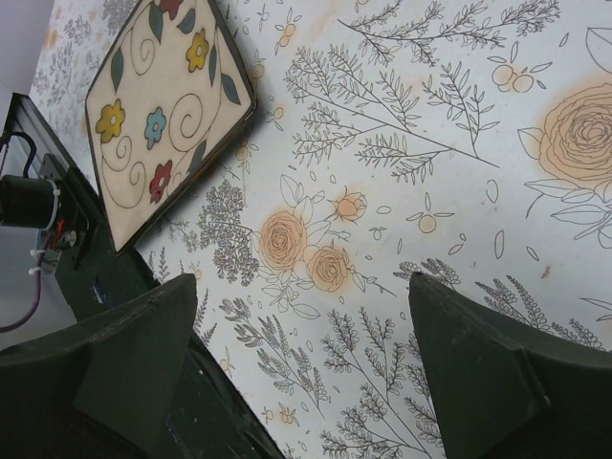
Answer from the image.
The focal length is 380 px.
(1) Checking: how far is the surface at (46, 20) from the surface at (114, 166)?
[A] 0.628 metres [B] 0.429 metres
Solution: [B]
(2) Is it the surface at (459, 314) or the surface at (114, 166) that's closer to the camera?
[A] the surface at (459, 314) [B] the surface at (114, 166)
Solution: [A]
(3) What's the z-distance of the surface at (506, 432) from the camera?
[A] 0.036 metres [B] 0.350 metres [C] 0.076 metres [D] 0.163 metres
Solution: [C]
